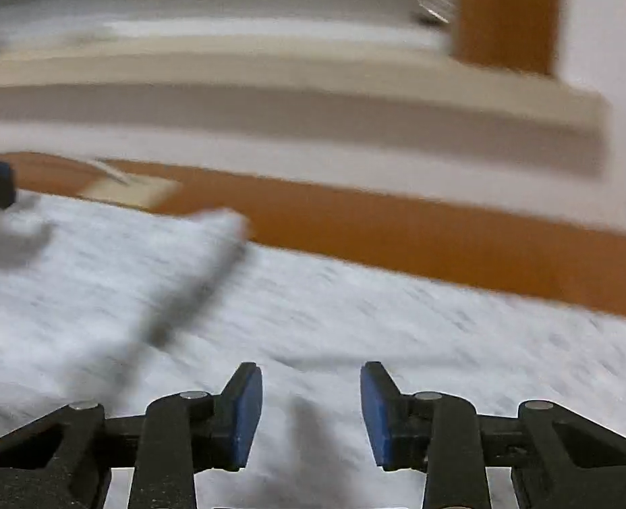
> Along the viewing direction, how far away is the spot at pixel (40, 25) (millimetres)? Just the number.
509
> Given the spot at pixel (365, 146) and the spot at pixel (264, 477), return the one farther from the camera.
spot at pixel (365, 146)
> What distance is the spot at pixel (190, 323) from the camera at (millimetres)? Just the number.
230
> From this vantage point, how far off is the spot at pixel (397, 259) (millimetres)? Just the number.
316
> Compared with the spot at pixel (450, 480), is the spot at pixel (305, 448) farther from the camera?
yes
> What's the length of the vector from the spot at pixel (397, 259) to the spot at pixel (190, 323) (millimetres)? Just the number.
142
